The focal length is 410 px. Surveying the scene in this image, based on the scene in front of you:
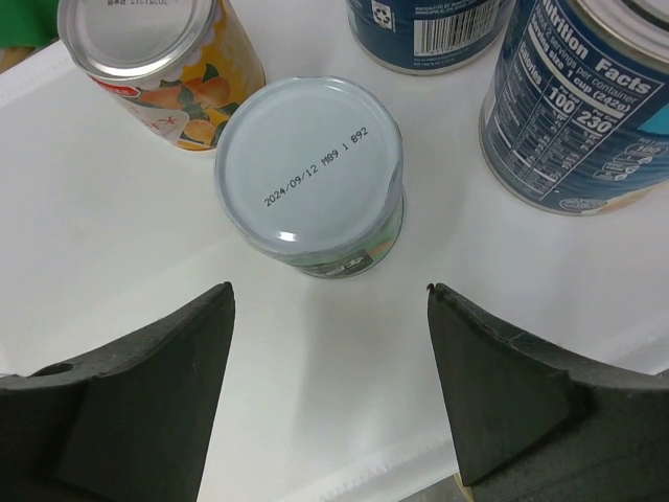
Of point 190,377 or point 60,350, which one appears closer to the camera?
point 190,377

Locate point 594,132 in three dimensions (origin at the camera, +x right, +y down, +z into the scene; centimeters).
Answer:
(7.4, -3.4, 11.4)

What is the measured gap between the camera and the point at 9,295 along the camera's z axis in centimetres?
22.0

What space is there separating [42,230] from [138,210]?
0.058 meters

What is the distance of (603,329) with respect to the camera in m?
0.171

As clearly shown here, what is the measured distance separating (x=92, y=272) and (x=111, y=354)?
15.4cm

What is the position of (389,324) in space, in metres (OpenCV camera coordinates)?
(0.025, 0.033, 0.188)

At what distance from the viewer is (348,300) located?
0.634 ft

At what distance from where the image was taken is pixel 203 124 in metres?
0.194

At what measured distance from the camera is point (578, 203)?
16.5 cm

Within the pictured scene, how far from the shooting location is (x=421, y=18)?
0.546 feet

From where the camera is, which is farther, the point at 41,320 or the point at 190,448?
the point at 41,320

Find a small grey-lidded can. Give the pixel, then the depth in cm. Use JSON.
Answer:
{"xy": [310, 168], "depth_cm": 13.5}

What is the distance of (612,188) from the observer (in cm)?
14.4

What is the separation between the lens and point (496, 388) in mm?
89

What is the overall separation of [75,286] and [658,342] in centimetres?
27.6

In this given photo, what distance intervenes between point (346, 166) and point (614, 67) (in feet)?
0.243

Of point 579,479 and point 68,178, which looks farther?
point 68,178
